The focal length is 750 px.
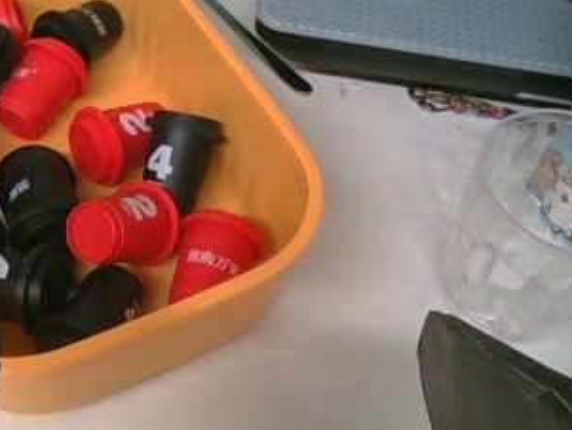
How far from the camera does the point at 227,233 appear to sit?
300 millimetres

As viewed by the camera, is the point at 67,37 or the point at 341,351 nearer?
the point at 341,351

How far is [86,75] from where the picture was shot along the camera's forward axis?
362mm

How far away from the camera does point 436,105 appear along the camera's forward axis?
417mm

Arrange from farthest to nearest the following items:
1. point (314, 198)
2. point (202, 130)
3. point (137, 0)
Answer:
point (137, 0) > point (202, 130) > point (314, 198)

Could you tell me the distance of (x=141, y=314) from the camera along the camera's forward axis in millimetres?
303

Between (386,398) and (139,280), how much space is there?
0.362 feet

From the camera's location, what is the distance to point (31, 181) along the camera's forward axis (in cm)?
30.0

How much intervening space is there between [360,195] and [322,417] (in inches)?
4.68

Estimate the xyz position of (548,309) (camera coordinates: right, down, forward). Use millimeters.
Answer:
(101, 37, 299)

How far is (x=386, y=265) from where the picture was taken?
34.6 centimetres

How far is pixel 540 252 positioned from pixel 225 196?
141 millimetres

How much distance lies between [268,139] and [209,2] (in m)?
0.173

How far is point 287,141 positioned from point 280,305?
0.075 m

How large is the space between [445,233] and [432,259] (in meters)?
0.019

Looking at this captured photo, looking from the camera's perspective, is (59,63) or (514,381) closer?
(514,381)

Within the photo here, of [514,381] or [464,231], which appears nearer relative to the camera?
[514,381]

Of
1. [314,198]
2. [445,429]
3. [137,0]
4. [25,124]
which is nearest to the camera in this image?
[445,429]

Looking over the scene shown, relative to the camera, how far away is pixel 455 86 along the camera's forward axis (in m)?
0.391

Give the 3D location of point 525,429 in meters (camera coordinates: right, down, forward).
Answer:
(0.032, 0.029, 0.103)

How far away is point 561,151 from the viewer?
0.320m

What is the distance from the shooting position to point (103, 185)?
33.2cm

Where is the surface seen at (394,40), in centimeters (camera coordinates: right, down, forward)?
(5.1, -8.3, 36.8)
